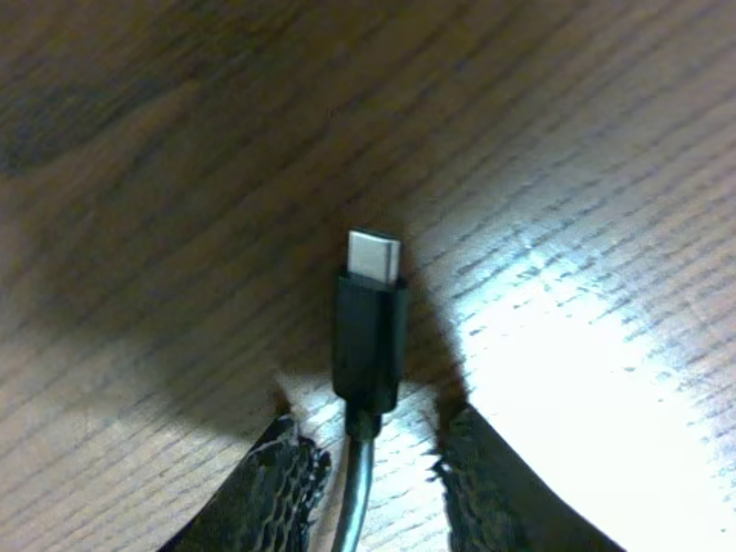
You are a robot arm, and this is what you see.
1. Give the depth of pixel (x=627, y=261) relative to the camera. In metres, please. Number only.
0.082
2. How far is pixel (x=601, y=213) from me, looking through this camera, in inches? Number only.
3.1
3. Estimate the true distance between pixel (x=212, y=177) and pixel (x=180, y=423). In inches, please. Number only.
1.9
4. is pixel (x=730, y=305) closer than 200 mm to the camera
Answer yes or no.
Yes.
